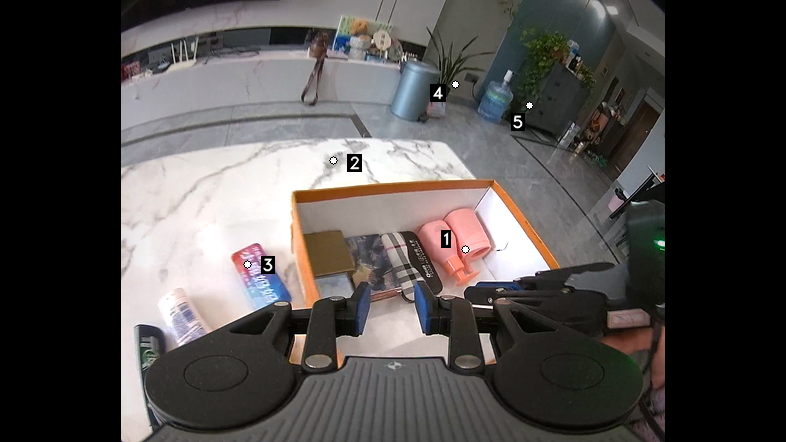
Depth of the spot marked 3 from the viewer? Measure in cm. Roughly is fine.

28 cm

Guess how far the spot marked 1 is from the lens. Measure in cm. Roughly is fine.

36 cm

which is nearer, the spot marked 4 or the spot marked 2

the spot marked 2

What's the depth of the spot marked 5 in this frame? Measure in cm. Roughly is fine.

225 cm

